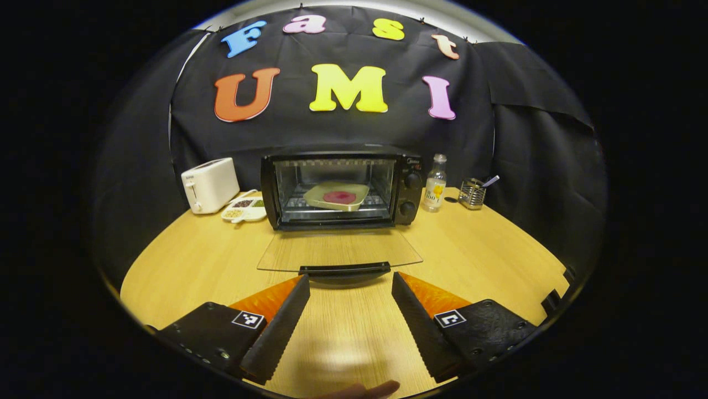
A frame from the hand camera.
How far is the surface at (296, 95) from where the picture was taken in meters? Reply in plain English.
About 0.559 meters.
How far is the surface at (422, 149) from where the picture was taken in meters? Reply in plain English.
About 0.714 meters.
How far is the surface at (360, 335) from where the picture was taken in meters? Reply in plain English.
About 0.161 meters.
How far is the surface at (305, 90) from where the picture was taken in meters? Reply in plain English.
About 0.558 meters.
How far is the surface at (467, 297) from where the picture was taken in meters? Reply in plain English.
About 0.198 meters.
